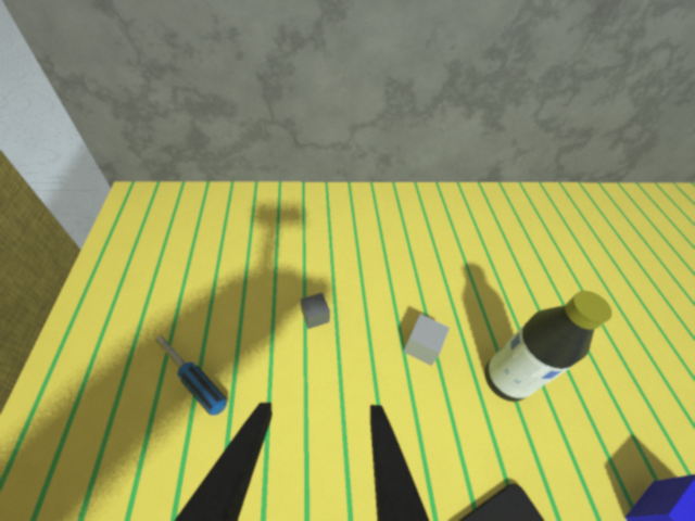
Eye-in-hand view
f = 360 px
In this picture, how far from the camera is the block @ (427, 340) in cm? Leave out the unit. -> 40.7
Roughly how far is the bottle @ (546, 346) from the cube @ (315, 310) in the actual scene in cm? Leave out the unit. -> 24.4
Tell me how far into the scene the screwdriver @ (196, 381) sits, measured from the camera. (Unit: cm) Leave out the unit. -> 37.6
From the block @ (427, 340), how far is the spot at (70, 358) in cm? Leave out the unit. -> 40.5
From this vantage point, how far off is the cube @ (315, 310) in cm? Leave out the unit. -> 43.0
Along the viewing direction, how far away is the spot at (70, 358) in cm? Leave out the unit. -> 40.2
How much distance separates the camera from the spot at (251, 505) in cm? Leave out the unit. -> 33.1
